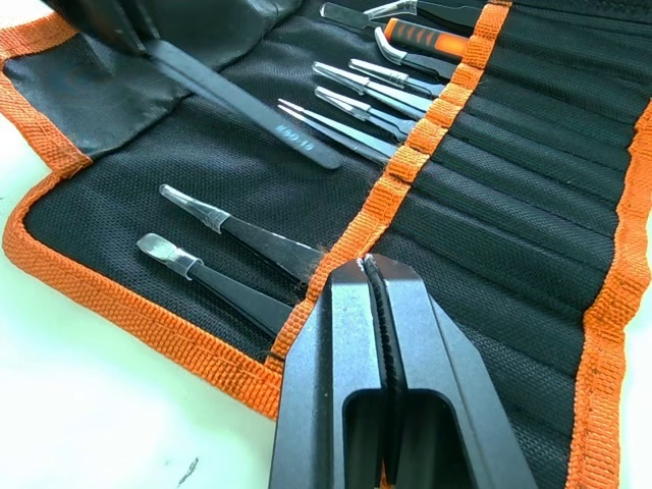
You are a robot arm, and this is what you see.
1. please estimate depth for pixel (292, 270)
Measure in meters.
Depth: 0.11 m.
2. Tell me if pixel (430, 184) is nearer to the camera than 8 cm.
no
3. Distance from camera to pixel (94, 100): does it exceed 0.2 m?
no
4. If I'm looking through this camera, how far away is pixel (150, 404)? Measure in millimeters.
Roughly 91 mm from the viewpoint.
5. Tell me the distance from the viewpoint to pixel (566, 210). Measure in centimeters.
Its depth is about 12 cm.
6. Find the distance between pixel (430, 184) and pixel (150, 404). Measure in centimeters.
~10 cm
